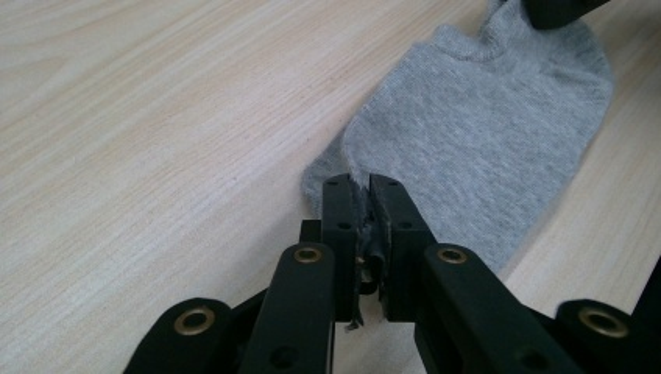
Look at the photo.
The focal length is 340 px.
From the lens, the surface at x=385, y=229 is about 0.080 m away.
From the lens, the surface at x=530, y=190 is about 0.121 m away.
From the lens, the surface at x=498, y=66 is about 0.155 m away.
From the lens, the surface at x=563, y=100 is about 0.150 m away.
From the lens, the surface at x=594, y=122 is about 0.153 m away.
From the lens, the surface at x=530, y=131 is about 0.138 m away.
